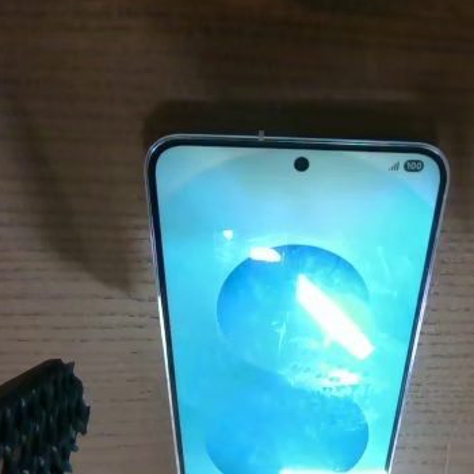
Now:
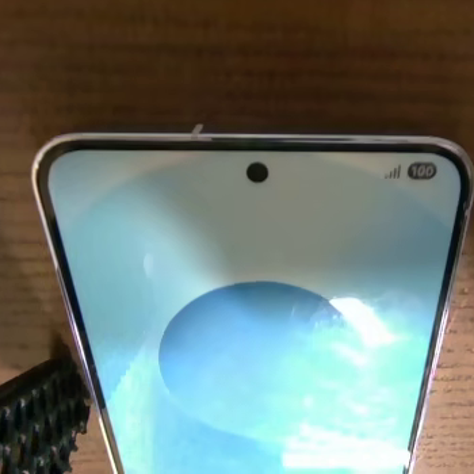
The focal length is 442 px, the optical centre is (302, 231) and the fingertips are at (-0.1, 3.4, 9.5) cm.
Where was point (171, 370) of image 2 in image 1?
[225, 313]
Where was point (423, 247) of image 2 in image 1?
[413, 222]
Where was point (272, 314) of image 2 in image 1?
[304, 270]
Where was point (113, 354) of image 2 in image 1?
[183, 299]
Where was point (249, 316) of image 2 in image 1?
[287, 270]
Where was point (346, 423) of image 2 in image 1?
[352, 363]
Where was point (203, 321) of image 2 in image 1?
[254, 273]
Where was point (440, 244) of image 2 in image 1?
[424, 223]
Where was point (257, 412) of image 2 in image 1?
[287, 350]
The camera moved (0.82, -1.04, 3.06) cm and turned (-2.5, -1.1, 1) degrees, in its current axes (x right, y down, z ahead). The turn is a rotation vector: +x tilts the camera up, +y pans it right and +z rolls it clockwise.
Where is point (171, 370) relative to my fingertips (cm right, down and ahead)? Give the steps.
Same point in image 1: (225, 313)
Lens distortion: small
Without the rotation = (225, 313) rotated by (2.5, 1.1, -1) degrees = (235, 294)
Shift in y = 294 − 370 = -76 px
Pixels from centre = 294 − 231 = 63 px
Depth = (focal length × move down − pixels from centre × move ahead) ÷ shift = (442 × (-1.04) − 63 × 3.06) ÷ (-76) = (-459.68 − 192.78) ÷ (-76) = -652.46 ÷ (-76) = 8.6 cm
Right of the camera = (x − centre x) × depth ÷ focal length = (171 − 302) × 8.6 ÷ 442 = -2.5 cm
Down from the camera = (y − centre y) × depth ÷ focal length = (370 − 231) × 8.6 ÷ 442 = 2.7 cm
From the fingertips = (right, down, depth) − fingertips = (-2.5, 2.7, 8.6) − (-0.1, 3.4, 9.5) = (-2.4, -0.7, -0.9) cm
Is that point where the fingertips would close? maybe
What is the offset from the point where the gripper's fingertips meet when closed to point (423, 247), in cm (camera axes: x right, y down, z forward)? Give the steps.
Same point in image 1: (413, 222)
Lens distortion: small
Without the rotation = (413, 222) rotated by (2.5, 1.1, -1) degrees = (422, 201)
Shift in y = 201 − 247 = -46 px
Pixels from centre = 201 − 231 = -30 px
Depth = (focal length × move down − pixels from centre × move ahead) ÷ shift = (442 × (-1.04) − (-30) × 3.06) ÷ (-46) = (-459.68 − (-91.8)) ÷ (-46) = -367.88 ÷ (-46) = 8.0 cm
Right of the camera = (x − centre x) × depth ÷ focal length = (423 − 302) × 8.0 ÷ 442 = 2.2 cm
Down from the camera = (y − centre y) × depth ÷ focal length = (247 − 231) × 8.0 ÷ 442 = 0.3 cm
From the fingertips = (right, down, depth) − fingertips = (2.2, 0.3, 8.0) − (-0.1, 3.4, 9.5) = (2.3, -3.1, -1.5) cm
Is that point where the fingertips would close? no
